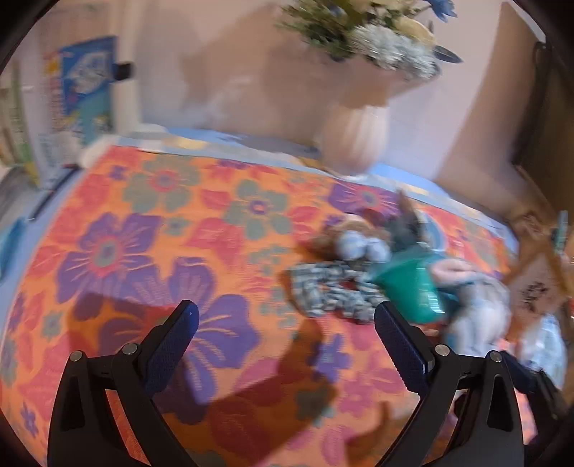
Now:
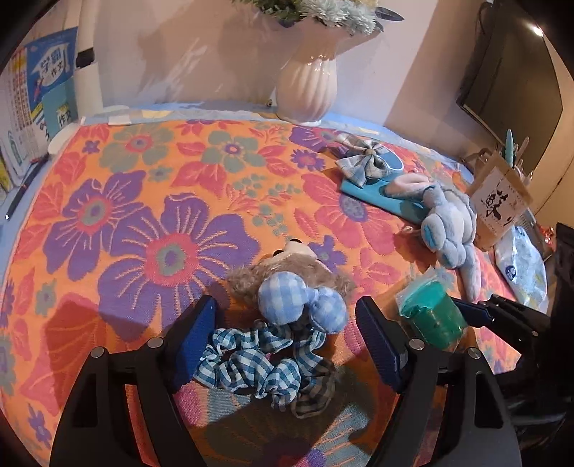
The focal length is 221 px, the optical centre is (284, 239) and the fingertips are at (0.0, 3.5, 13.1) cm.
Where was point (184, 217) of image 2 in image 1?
[190, 288]
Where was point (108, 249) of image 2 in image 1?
[113, 300]
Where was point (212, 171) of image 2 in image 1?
[231, 234]
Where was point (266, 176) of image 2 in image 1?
[288, 248]
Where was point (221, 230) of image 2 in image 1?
[224, 313]
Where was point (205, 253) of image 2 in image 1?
[202, 335]
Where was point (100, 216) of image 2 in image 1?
[112, 259]
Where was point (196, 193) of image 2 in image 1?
[208, 260]
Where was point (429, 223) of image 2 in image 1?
[456, 332]
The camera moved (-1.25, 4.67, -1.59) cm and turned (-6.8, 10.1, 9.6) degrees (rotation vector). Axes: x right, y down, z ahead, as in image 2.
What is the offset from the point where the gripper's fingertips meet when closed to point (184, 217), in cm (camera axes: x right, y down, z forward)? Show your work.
Match in image 1: (190, 288)
Lens distortion: too large to triangulate
Depth by eye ≈ 15.0 cm
Right of the camera ≈ -7.4 cm
Down from the camera ≈ -1.6 cm
From the fingertips = (right, down, depth) − fingertips = (-7.4, -1.6, 15.0) − (0.0, 3.5, 13.1) = (-7.4, -5.1, 1.9) cm
Between the fingers? no
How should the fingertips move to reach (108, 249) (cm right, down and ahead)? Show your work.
Match in image 1: (113, 300)
Lens distortion: too large to triangulate
Depth by eye ≈ 11.9 cm
Right of the camera ≈ -12.4 cm
Down from the camera ≈ 0.6 cm
From the fingertips = (right, down, depth) − fingertips = (-12.4, 0.6, 11.9) − (0.0, 3.5, 13.1) = (-12.4, -2.9, -1.2) cm
Between the fingers? no
